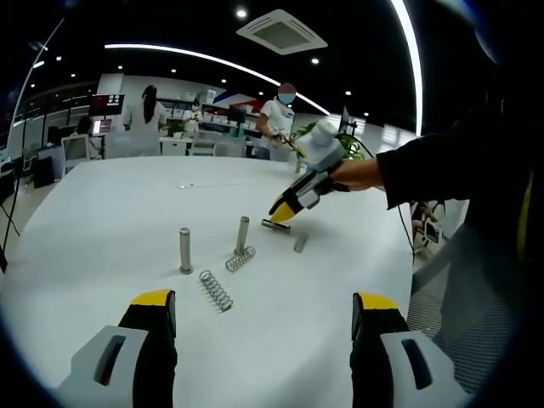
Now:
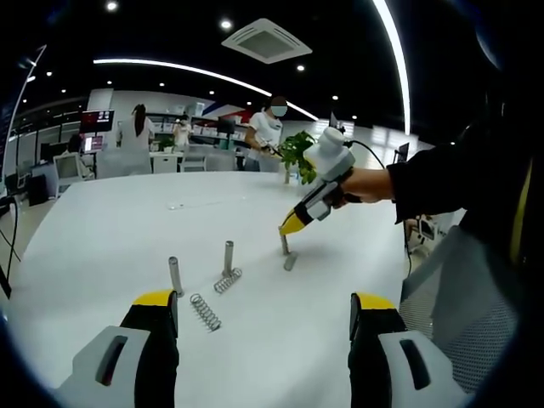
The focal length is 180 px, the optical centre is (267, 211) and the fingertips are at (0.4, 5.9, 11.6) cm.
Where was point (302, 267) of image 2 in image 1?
[312, 251]
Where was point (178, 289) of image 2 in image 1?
[187, 265]
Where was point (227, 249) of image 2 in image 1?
[242, 225]
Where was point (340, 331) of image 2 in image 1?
[344, 323]
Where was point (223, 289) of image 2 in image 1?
[235, 267]
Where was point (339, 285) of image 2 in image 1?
[347, 272]
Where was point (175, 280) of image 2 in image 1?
[185, 254]
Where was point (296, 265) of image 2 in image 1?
[306, 248]
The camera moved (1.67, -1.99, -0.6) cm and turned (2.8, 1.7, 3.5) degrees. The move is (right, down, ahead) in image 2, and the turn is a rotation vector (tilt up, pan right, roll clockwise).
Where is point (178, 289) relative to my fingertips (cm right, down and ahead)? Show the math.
Same point in image 1: (187, 265)
Lens distortion: too large to triangulate
Depth ≈ 19.6 cm
Right of the camera ≈ -11.4 cm
Down from the camera ≈ 10.0 cm
From the fingertips = (right, down, depth) - fingertips = (-11.4, 10.0, 19.6) - (0.4, 5.9, 11.6) = (-11.8, 4.1, 8.0) cm
Between the fingers? no
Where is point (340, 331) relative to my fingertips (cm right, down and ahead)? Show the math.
Same point in image 1: (344, 323)
Lens distortion: too large to triangulate
Depth ≈ 18.1 cm
Right of the camera ≈ 9.4 cm
Down from the camera ≈ 15.4 cm
From the fingertips = (right, down, depth) - fingertips = (9.4, 15.4, 18.1) - (0.4, 5.9, 11.6) = (9.0, 9.5, 6.5) cm
Between the fingers? no
